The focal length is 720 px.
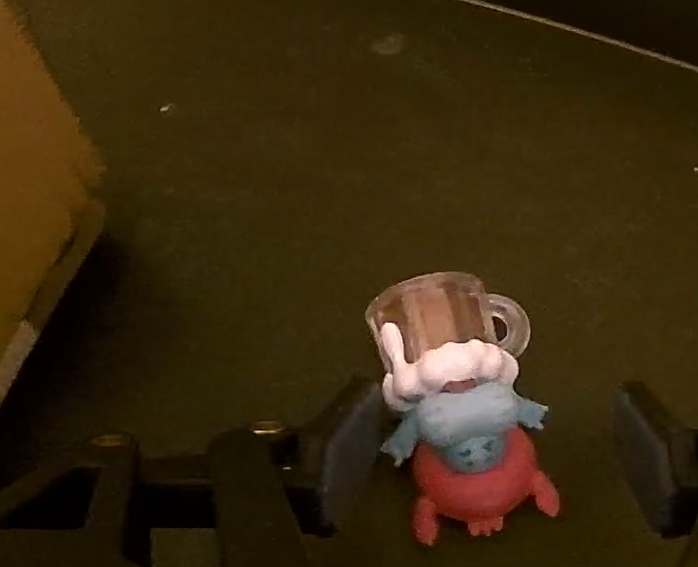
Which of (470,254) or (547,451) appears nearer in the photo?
(547,451)

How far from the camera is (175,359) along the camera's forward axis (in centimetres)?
18.6

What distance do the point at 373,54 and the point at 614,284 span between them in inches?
4.31

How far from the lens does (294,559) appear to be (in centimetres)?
6.8

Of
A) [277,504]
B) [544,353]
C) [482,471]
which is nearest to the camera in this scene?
[277,504]

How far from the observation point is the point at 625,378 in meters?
0.170

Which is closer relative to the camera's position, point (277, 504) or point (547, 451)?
point (277, 504)

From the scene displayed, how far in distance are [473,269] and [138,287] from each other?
3.66 inches

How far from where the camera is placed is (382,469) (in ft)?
0.552

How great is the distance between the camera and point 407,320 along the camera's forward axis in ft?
0.498

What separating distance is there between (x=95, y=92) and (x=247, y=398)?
127mm

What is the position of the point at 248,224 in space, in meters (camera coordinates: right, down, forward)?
(-0.029, -0.016, 0.203)

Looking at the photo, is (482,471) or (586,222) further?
(586,222)

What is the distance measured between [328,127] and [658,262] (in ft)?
0.346

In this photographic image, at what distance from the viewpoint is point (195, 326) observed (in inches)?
7.48

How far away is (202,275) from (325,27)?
0.328 feet

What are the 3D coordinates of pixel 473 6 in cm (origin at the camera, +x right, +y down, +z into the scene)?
(4.1, -9.7, 23.8)

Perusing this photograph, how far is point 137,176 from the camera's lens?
21.6 cm

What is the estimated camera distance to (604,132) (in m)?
0.207

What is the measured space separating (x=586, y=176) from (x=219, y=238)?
0.107 m

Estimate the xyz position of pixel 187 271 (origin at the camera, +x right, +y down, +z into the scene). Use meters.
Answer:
(-0.045, -0.003, 0.198)

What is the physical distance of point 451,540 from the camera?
157mm

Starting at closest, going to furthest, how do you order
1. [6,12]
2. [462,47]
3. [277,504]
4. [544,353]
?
1. [277,504]
2. [6,12]
3. [544,353]
4. [462,47]
